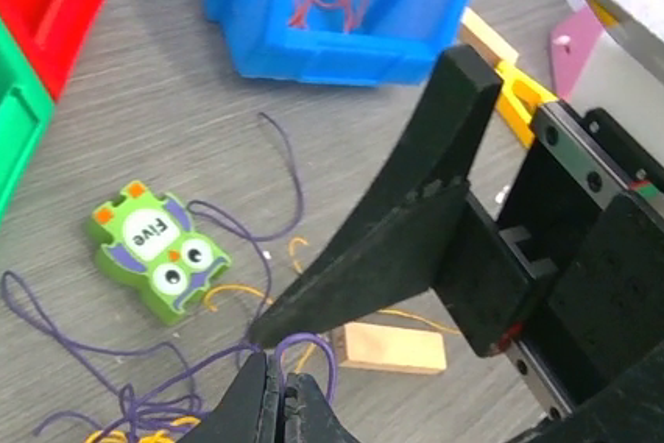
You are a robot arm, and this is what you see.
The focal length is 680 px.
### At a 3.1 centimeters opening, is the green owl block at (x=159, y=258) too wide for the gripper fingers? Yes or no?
yes

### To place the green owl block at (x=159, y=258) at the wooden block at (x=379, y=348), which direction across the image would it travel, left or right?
right

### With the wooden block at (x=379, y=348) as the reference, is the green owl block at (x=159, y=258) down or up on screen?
up

